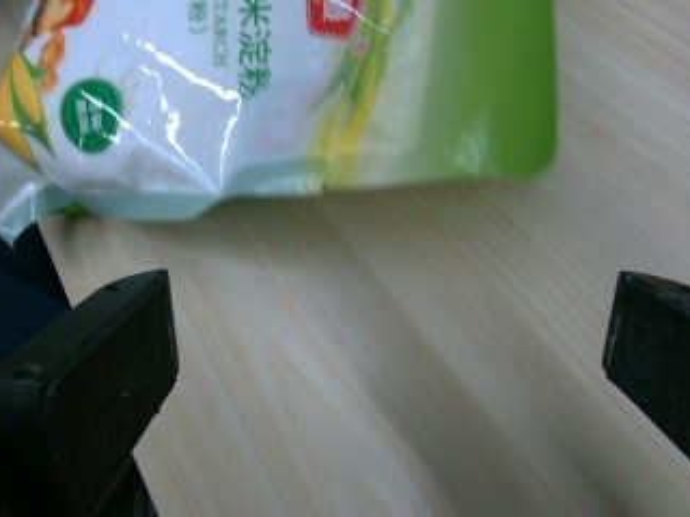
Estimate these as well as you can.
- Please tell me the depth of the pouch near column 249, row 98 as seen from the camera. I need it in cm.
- The pouch near column 249, row 98 sits about 14.4 centimeters away.
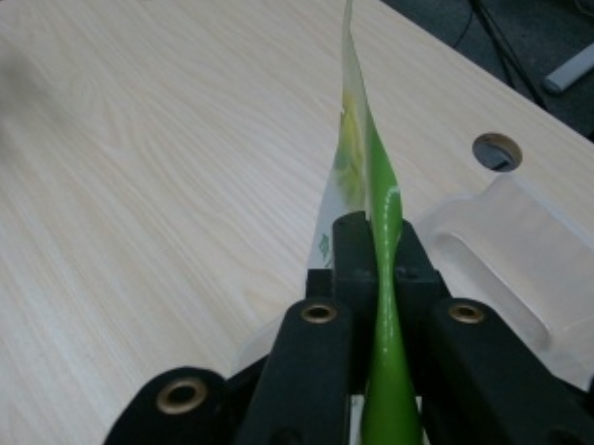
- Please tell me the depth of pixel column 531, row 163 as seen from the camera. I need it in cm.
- Pixel column 531, row 163 sits about 39.0 centimeters away.
